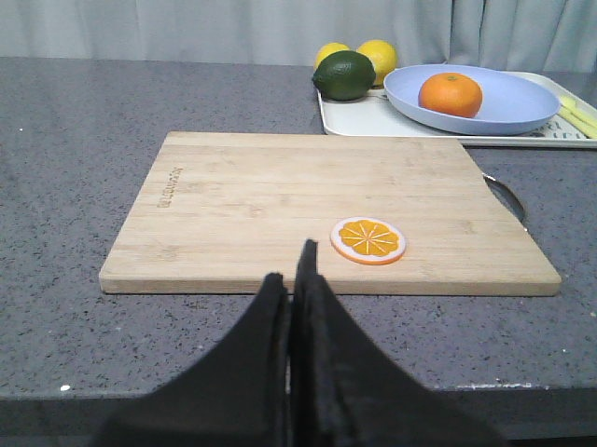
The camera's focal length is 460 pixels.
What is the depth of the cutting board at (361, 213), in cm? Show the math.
Real size ~ 32.4 cm
Edge pixels: (130, 212), (512, 215)
Apparent size = sqrt((512 - 130)**2 + (215 - 212)**2) = 382 px
Depth = focal length * real size / apparent size = 460 * 32.4 / 382 = 39.0 cm
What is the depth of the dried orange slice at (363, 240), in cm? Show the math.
Real size ~ 5.7 cm
Edge pixels: (331, 232), (404, 250)
Apparent size = sqrt((404 - 331)**2 + (250 - 232)**2) = 75 px
Depth = focal length * real size / apparent size = 460 * 5.7 / 75 = 35.0 cm
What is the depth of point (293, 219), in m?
0.38
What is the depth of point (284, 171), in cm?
44.6
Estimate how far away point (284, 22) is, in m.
0.77
